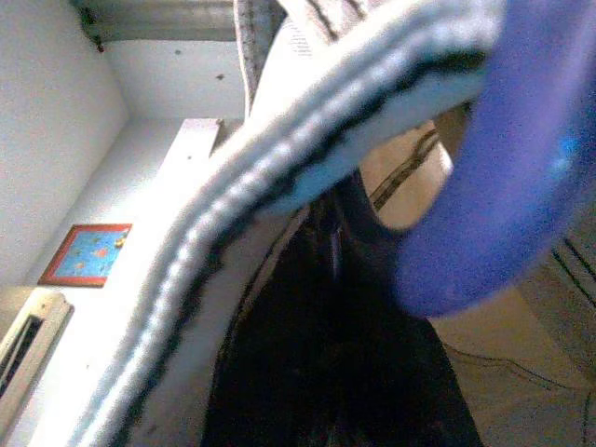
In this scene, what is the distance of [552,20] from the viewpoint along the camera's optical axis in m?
0.057

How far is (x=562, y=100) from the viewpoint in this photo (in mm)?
61

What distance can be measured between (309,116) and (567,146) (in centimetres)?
4.8

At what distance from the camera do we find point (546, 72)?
59mm

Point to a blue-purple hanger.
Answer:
(503,187)

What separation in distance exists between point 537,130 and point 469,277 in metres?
0.031

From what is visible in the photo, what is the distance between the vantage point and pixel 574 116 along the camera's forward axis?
63 mm

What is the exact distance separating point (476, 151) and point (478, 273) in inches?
1.00

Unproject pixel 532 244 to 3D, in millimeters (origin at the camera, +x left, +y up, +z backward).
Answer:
(-47, -5, -76)

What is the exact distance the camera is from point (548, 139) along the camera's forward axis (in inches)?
2.74

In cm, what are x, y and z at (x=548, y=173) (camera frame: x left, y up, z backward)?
(-4.8, 0.9, -7.1)

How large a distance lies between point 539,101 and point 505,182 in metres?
0.017

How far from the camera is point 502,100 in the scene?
0.067 meters

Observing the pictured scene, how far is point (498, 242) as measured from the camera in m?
0.077

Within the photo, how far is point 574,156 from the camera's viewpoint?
0.222 ft
